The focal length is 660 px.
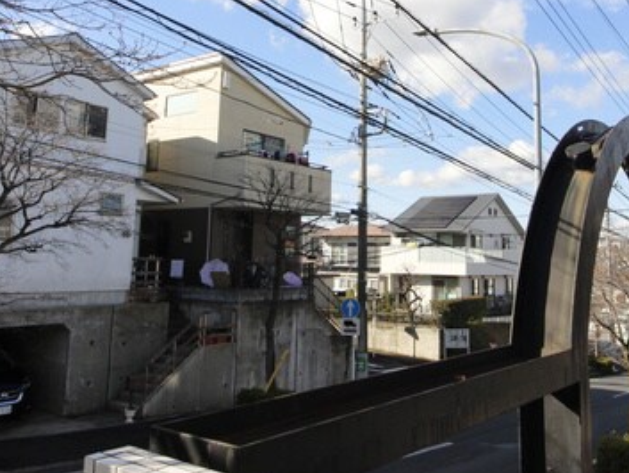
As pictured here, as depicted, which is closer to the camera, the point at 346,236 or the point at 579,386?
the point at 579,386

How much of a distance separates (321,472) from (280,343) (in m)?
20.0

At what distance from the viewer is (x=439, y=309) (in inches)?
1374

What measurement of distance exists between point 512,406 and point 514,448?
1302 centimetres

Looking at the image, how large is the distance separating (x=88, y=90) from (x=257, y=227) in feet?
30.4

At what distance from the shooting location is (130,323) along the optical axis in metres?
21.3

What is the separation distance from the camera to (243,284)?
26368mm

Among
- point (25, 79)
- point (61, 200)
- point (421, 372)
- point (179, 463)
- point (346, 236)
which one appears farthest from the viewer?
point (346, 236)

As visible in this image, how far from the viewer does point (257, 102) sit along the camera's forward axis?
27.8 meters

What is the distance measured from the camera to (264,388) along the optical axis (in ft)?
74.1

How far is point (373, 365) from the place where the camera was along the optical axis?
30999mm

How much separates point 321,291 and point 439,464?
43.7 feet

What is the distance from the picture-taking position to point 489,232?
44124 millimetres

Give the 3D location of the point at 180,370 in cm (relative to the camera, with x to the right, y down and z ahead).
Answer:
(-395, 391, 2043)

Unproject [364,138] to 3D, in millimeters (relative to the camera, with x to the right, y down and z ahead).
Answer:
(1419, -2785, 18176)

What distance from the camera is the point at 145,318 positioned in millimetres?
21670

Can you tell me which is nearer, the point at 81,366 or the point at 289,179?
the point at 81,366

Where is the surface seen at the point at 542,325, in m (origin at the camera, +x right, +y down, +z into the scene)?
(2.13, 0.81, 6.08)

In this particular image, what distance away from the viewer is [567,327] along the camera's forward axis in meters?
5.88

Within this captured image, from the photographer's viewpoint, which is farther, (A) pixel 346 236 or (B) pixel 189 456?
(A) pixel 346 236

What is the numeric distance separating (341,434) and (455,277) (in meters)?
38.7

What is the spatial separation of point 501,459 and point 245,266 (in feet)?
45.4

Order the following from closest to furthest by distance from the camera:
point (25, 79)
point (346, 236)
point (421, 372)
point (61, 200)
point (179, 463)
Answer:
point (179, 463)
point (421, 372)
point (25, 79)
point (61, 200)
point (346, 236)
